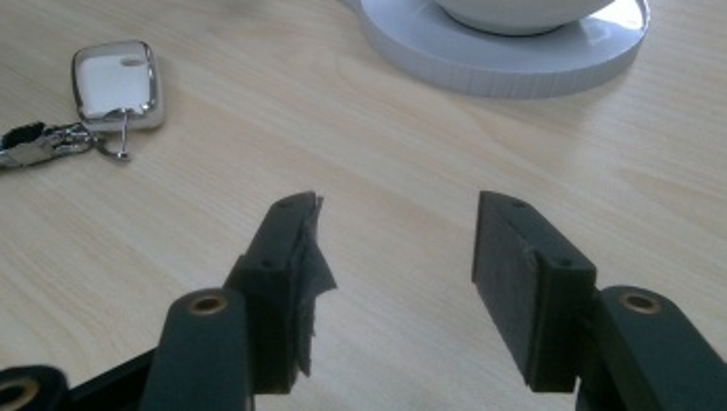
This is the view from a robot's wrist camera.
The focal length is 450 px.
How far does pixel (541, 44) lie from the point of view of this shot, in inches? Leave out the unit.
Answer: 9.3
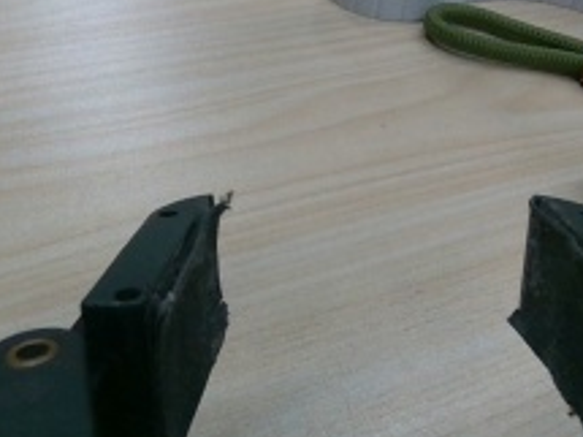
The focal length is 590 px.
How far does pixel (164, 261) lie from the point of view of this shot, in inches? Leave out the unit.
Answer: 3.0
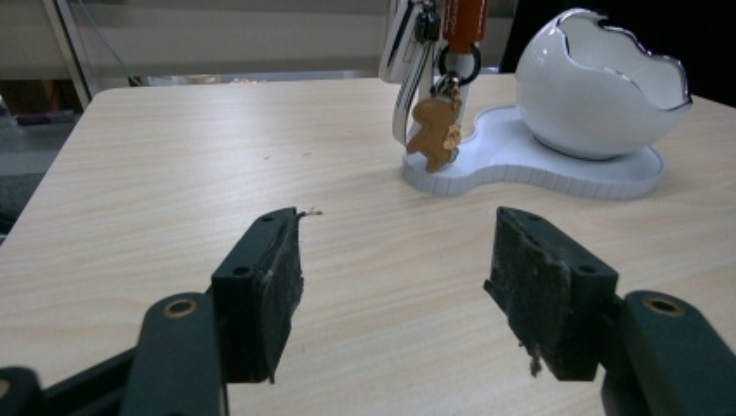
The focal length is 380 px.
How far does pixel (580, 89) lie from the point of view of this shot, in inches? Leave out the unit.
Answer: 10.8
